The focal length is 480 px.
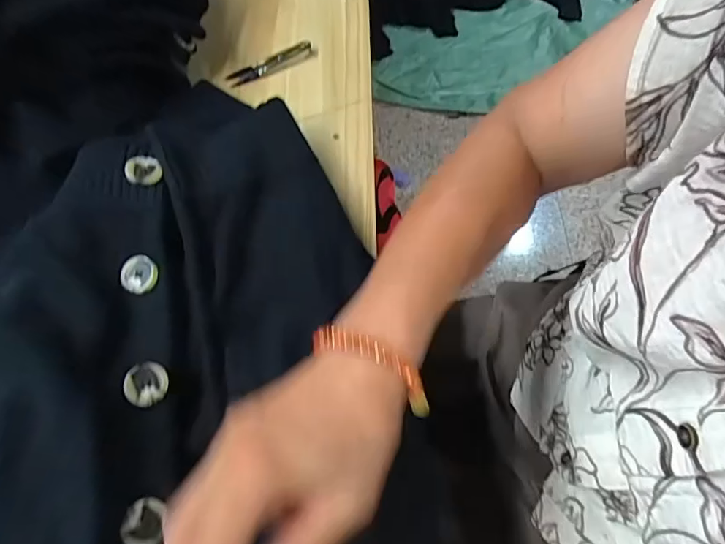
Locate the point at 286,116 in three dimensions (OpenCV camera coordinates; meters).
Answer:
(-0.066, -0.136, 0.422)

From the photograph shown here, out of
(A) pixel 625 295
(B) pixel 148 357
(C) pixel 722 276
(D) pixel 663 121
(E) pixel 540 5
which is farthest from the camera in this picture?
(E) pixel 540 5

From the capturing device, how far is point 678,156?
24.0 cm

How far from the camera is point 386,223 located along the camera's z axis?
1.161 m

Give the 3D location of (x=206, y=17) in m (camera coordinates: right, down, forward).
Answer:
(-0.179, -0.292, 0.554)

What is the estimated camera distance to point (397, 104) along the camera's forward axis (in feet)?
5.036

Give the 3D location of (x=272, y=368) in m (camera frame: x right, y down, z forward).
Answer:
(-0.065, 0.070, 0.348)

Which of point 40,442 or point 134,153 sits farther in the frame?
point 134,153

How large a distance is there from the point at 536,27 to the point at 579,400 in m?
1.789

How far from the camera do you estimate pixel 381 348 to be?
240 millimetres

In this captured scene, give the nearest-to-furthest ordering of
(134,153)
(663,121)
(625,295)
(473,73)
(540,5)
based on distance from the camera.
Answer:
(663,121) → (625,295) → (134,153) → (473,73) → (540,5)

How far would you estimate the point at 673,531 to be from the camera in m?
0.247

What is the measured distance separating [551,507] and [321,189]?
1.019ft

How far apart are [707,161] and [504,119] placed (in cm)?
13.8

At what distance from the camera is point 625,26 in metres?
0.276

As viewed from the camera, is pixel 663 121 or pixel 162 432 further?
pixel 162 432

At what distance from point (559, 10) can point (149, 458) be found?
2.118m

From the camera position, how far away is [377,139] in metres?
1.479

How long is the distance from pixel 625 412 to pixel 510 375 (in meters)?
0.196

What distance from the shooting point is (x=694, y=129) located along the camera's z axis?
0.729 ft

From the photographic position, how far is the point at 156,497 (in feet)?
0.939

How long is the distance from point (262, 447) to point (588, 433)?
241 mm

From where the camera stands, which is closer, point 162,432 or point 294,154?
point 162,432
